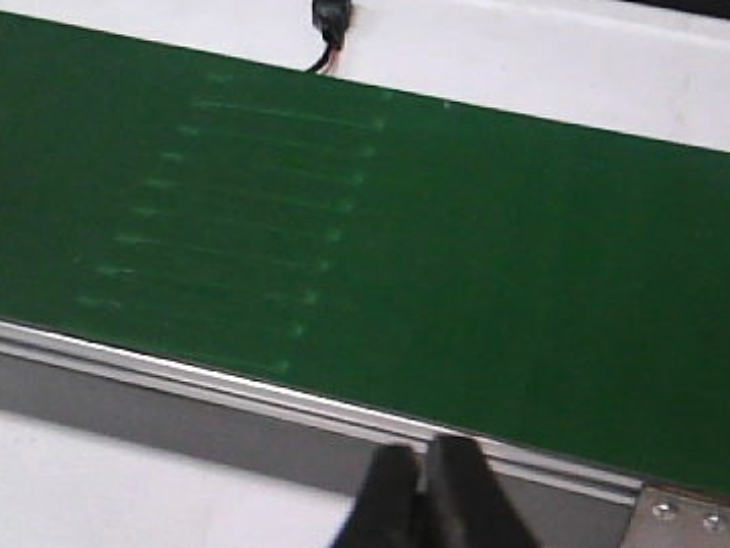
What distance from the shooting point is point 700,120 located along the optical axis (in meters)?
0.494

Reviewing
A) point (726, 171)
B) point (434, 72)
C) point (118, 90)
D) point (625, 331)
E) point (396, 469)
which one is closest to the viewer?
point (396, 469)

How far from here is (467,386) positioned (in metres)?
0.329

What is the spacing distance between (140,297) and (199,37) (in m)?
0.230

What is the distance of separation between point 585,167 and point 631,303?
64 mm

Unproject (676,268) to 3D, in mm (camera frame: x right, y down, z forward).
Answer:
(112, -2, 354)

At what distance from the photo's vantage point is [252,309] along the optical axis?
35.1cm

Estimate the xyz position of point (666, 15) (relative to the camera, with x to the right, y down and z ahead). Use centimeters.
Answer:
(16.6, -14.3, 54.1)

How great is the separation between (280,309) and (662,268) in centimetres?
13.7

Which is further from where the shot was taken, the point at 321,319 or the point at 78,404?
the point at 78,404

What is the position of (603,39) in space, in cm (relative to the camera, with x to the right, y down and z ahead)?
(12.9, -12.7, 53.2)

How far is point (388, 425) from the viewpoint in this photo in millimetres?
328

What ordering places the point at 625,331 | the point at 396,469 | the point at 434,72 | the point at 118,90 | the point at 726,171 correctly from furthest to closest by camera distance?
the point at 434,72 → the point at 118,90 → the point at 726,171 → the point at 625,331 → the point at 396,469

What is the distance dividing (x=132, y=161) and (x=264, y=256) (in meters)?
0.072

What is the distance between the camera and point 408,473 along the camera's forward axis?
0.338 feet

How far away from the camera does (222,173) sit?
38.8cm

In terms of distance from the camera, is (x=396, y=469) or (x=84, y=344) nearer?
(x=396, y=469)

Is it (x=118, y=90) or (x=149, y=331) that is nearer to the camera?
(x=149, y=331)

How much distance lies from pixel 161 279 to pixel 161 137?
0.230 ft

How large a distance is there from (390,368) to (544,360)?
5.2 centimetres

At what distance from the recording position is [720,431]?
1.036 feet

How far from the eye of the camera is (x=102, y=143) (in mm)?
400

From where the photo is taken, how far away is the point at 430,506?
0.314 ft
